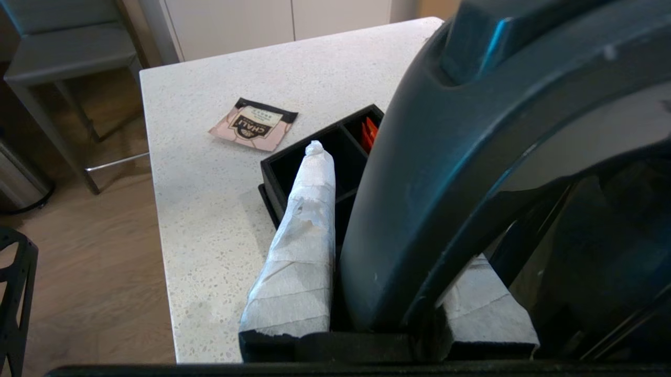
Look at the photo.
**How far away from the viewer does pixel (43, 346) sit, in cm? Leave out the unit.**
102.7

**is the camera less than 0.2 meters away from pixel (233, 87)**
No

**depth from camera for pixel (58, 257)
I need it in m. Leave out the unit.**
1.252

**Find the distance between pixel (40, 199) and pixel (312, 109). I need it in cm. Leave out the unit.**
157.8

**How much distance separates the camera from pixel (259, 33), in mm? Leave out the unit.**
1463

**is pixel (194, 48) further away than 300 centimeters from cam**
No

